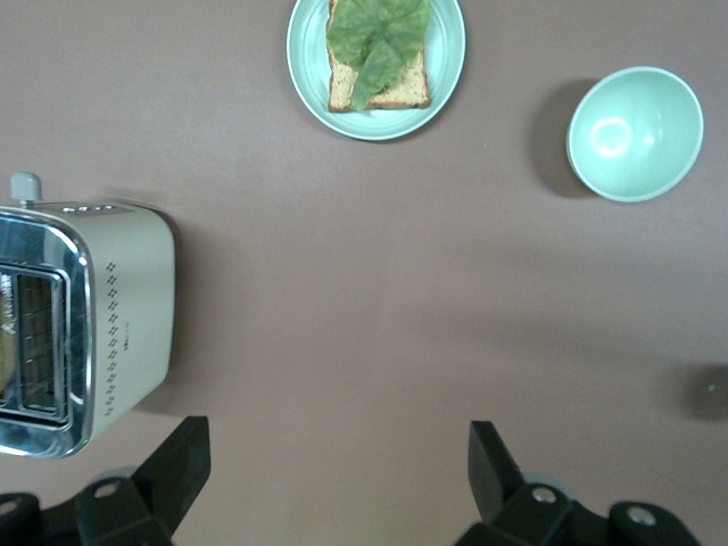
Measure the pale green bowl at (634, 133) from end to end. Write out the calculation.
Actual span ≈ 14.0 cm
Opposite edges: (590, 89), (680, 179)
Span in the image = √((680 - 590)² + (179 - 89)²) = 127 px
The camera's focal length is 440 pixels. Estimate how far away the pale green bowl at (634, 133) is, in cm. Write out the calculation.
Depth = focal length · actual span / span in the image = 440 · 14.0 / 127 = 48.5 cm
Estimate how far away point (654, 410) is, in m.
0.573
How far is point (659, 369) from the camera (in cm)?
56.1
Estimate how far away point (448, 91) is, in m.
0.496
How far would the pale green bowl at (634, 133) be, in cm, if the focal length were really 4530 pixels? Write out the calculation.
Depth = focal length · actual span / span in the image = 4530 · 14.0 / 127 = 499.4 cm
